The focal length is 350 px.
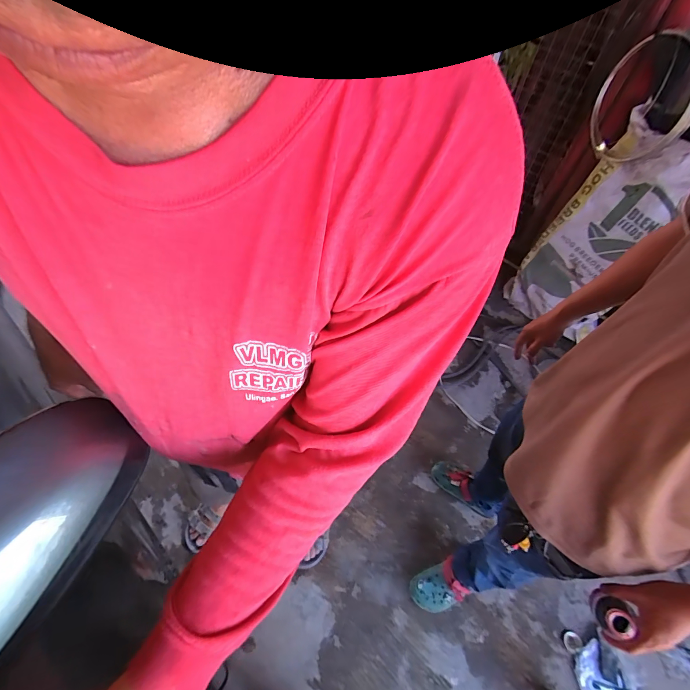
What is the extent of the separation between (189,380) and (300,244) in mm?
167

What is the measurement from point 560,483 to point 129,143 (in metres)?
0.62

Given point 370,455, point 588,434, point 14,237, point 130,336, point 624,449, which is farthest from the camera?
point 588,434

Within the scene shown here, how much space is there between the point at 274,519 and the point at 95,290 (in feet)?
0.72

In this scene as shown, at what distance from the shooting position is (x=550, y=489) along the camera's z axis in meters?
0.54

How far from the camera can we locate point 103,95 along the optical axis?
0.526 ft

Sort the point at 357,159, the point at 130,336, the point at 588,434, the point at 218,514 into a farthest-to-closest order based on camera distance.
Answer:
the point at 218,514
the point at 588,434
the point at 130,336
the point at 357,159

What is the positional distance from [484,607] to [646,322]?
1130mm

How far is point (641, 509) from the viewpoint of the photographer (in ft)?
1.41

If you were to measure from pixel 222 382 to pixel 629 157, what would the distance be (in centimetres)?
175.9

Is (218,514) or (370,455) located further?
(218,514)

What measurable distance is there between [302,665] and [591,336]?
117.9cm

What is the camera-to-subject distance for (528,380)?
166.5 cm

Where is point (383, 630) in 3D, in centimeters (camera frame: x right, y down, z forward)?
(11.8, 86.9, 105.4)

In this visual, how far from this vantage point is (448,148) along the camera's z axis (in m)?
0.17

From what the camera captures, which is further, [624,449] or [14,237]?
[624,449]

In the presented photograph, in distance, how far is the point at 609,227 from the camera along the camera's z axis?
4.737 ft

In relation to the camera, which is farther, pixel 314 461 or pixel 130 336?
pixel 314 461

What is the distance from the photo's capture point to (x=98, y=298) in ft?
0.80

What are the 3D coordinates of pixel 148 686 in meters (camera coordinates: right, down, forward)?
(-0.135, 0.237, 0.246)

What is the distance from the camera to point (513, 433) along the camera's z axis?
765 mm

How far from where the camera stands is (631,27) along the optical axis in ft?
4.25

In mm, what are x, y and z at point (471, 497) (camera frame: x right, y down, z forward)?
(445, 538, 1213)
